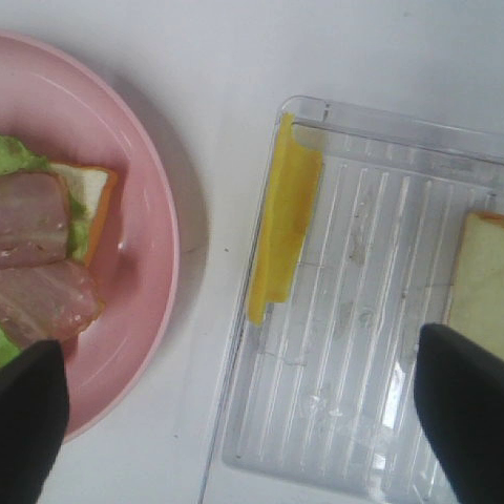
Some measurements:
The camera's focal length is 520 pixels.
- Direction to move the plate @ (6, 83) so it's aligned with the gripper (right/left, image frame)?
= right
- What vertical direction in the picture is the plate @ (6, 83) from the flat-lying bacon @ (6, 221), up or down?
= up
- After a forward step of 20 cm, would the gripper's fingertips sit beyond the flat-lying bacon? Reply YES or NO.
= YES
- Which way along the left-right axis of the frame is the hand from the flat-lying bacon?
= right
